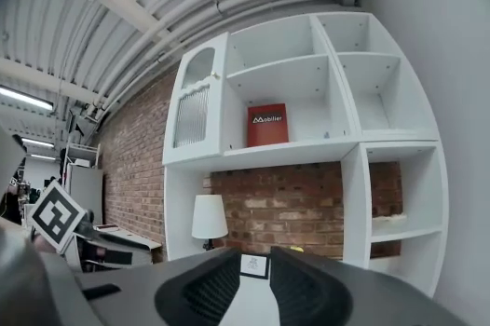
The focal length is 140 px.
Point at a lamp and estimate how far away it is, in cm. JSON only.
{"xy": [209, 225], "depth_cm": 52.9}
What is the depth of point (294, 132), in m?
0.610
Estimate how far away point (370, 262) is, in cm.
44.2
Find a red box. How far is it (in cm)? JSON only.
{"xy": [266, 121], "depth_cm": 58.2}
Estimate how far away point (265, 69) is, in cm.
44.2
